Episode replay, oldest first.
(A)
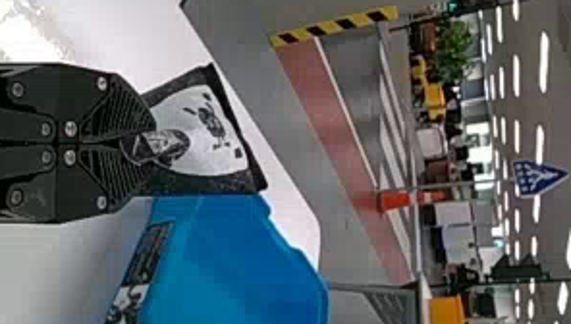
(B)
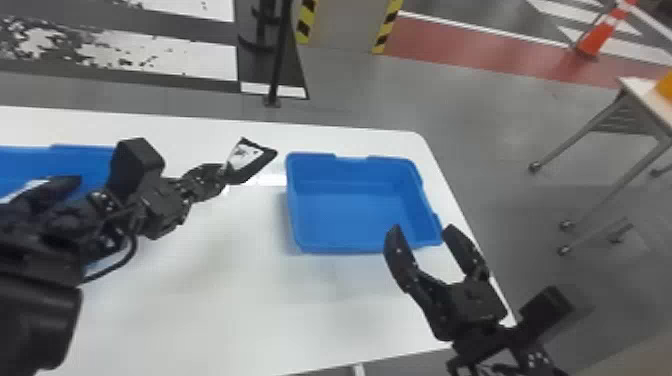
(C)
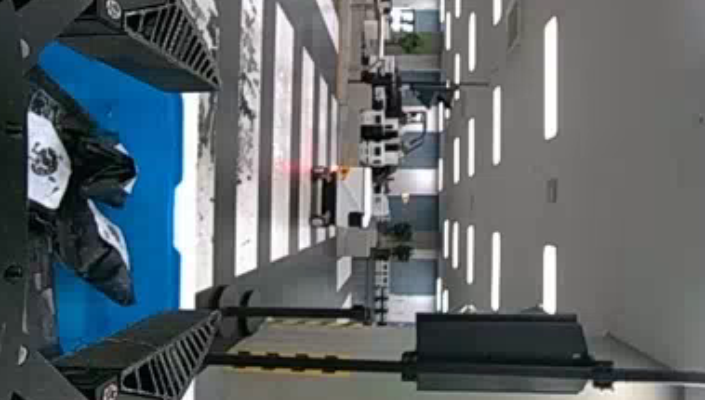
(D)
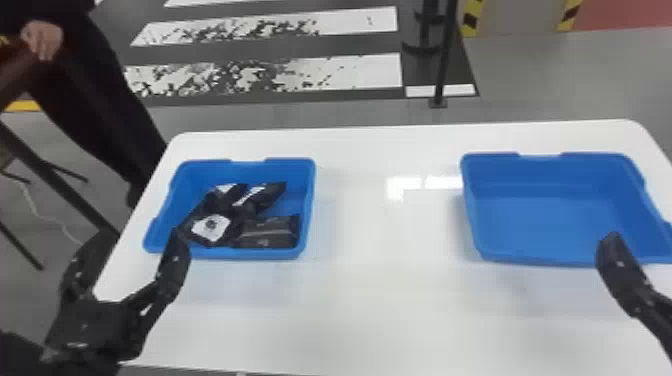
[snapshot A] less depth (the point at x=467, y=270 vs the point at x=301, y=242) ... point at x=301, y=242
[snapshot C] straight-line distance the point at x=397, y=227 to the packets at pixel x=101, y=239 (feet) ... 38.9
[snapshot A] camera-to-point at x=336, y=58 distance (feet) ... 13.5
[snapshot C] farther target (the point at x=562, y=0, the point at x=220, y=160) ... point at x=562, y=0
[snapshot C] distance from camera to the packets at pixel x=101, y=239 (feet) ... 1.2
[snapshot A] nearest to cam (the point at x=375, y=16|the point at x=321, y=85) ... point at x=375, y=16
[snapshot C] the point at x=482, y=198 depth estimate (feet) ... 25.3
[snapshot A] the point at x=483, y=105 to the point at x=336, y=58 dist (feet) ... 19.8
